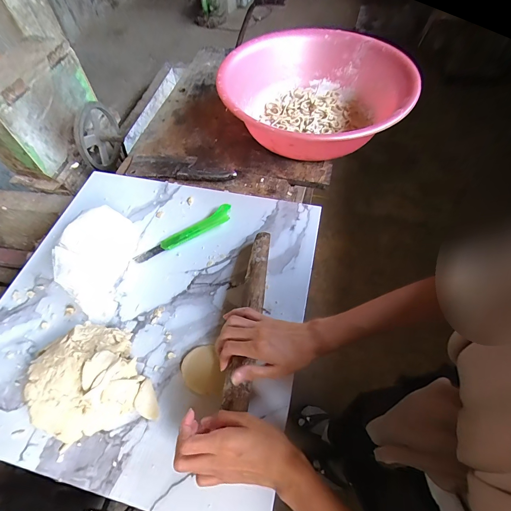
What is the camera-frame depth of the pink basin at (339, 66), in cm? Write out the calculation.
Opposite edges: (215, 88), (421, 88)
Actual size parallel to the image plane ≈ 47.2 cm
Size in the image = 421 - 215 = 206 px
Focal length ≈ 290 px
Distance = focal length × actual size / size in the image = 290 × 47.2 / 206 = 66.4 cm
